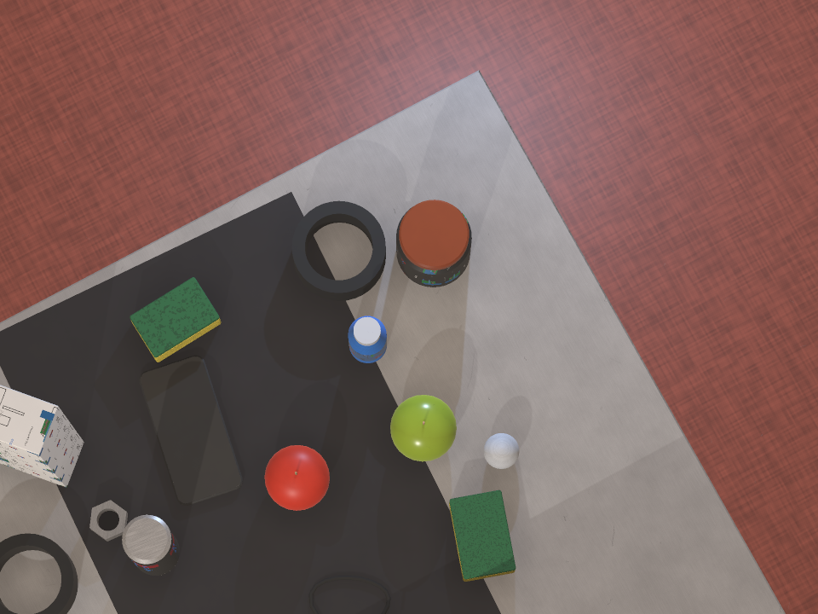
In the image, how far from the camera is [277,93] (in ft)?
14.41

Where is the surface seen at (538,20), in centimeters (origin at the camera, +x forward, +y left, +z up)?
(441.3, -18.2, 40.3)

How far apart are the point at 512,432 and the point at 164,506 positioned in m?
0.40

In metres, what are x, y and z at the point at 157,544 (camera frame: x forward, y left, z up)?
(3.351, 0.269, -0.254)

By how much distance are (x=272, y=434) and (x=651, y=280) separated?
0.99m

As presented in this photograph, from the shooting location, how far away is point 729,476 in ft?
14.09

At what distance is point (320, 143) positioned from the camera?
4.38m

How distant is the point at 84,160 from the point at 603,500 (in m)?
1.18

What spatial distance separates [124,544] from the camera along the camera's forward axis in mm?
3352

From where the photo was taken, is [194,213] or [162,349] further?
[194,213]

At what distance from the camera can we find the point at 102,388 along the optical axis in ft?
11.54

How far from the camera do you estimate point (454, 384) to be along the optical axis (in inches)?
138.53

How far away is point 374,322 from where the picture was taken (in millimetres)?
3439

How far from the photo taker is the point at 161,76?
439.7cm

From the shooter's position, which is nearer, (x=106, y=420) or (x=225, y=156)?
(x=106, y=420)

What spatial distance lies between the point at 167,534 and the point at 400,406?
0.30 m
